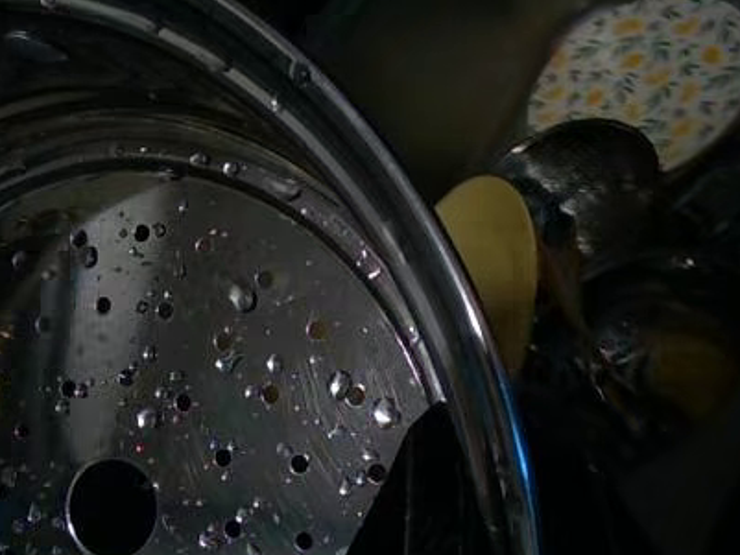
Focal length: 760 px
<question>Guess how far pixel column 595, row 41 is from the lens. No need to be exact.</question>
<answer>about 61cm</answer>
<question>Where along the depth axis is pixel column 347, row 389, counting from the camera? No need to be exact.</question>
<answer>about 13cm</answer>
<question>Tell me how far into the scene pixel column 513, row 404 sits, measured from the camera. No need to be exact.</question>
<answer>about 7cm</answer>
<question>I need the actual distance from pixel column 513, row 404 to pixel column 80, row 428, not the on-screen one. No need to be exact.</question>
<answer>about 11cm</answer>
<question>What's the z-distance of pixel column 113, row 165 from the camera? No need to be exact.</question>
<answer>about 15cm</answer>
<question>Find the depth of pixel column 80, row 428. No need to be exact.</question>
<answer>about 15cm</answer>
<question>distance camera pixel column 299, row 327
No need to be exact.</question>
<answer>about 14cm</answer>
